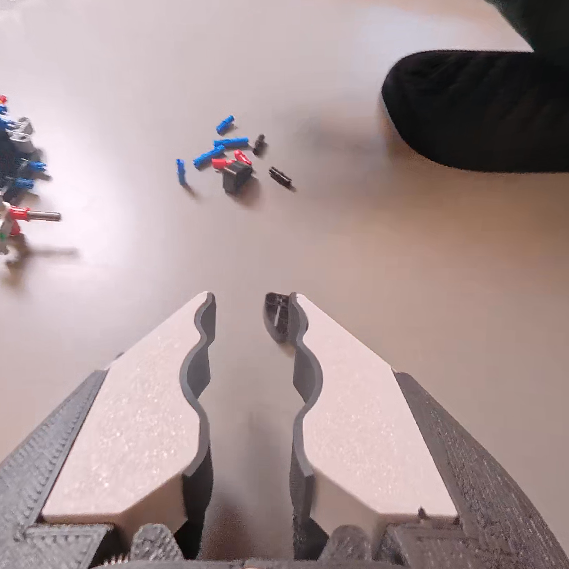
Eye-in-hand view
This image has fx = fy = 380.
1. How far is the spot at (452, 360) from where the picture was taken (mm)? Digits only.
193
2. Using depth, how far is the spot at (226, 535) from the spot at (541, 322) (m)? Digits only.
0.194
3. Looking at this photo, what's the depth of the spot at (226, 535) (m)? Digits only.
0.132
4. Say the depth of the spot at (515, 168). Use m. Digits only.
0.290
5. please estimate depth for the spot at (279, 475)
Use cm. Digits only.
14.8
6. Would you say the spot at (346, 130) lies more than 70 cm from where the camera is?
no
